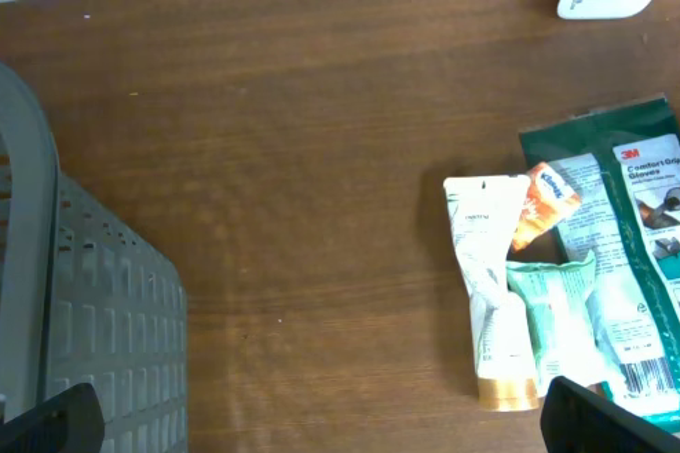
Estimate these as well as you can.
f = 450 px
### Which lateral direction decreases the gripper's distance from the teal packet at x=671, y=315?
right

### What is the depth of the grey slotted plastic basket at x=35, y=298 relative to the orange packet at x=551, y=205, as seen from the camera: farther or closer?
closer

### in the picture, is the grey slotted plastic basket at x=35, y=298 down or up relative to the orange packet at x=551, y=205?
down

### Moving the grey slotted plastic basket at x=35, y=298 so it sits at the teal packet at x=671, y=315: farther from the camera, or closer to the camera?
farther

